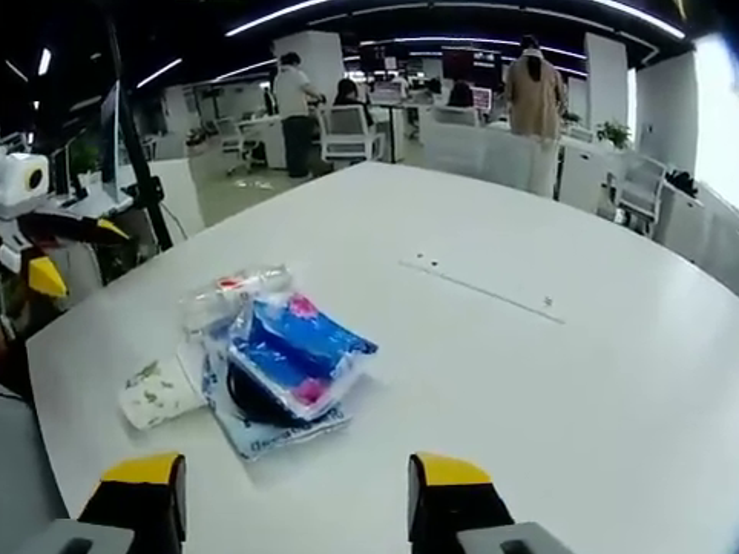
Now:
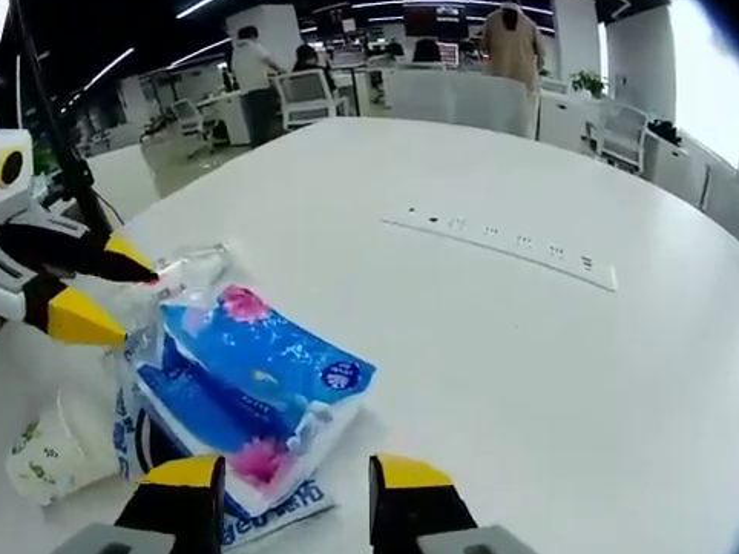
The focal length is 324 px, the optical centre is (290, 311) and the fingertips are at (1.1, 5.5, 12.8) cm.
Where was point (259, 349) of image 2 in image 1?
[314, 332]
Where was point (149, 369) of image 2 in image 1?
[239, 339]
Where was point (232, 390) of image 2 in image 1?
[299, 350]
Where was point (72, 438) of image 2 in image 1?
[184, 376]
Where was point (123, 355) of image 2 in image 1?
[209, 333]
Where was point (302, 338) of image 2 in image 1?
[339, 330]
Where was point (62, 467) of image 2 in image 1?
[172, 395]
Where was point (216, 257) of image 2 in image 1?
[281, 276]
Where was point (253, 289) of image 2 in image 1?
[309, 298]
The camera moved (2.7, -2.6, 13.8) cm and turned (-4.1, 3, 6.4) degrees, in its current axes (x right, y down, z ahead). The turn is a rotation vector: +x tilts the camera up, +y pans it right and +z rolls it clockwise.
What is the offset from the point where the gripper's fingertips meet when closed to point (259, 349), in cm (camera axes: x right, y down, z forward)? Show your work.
Match in image 1: (314, 332)
Lens distortion: small
Corrected for the turn = (314, 332) rotated by (4.1, -3, -6.4) degrees = (298, 307)
Parallax in y = 307 - 349 = -42 px
Pixels from centre = 307 - 311 = -4 px
Depth = (focal length * move down - pixels from centre * move ahead) / parallax = (324 * (-2.6) - (-4) * 13.8) / (-42) = (-842.4 - (-55.2)) / (-42) = -787.2 / (-42) = 18.7 cm
Right of the camera = (x - centre x) * depth / focal length = (259 - 290) * 18.7 / 324 = -1.8 cm
Down from the camera = (y - centre y) * depth / focal length = (349 - 311) * 18.7 / 324 = 2.2 cm
From the fingertips = (right, down, depth) - fingertips = (-1.8, 2.2, 18.7) - (1.1, 5.5, 12.8) = (-2.9, -3.3, 5.9) cm
Between the fingers? no
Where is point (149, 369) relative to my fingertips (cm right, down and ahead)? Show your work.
Match in image 1: (239, 339)
Lens distortion: too large to triangulate
Depth ~ 20.4 cm
Right of the camera ~ -9.6 cm
Down from the camera ~ 3.9 cm
From the fingertips = (right, down, depth) - fingertips = (-9.6, 3.9, 20.4) - (1.1, 5.5, 12.8) = (-10.7, -1.6, 7.6) cm
Between the fingers? no
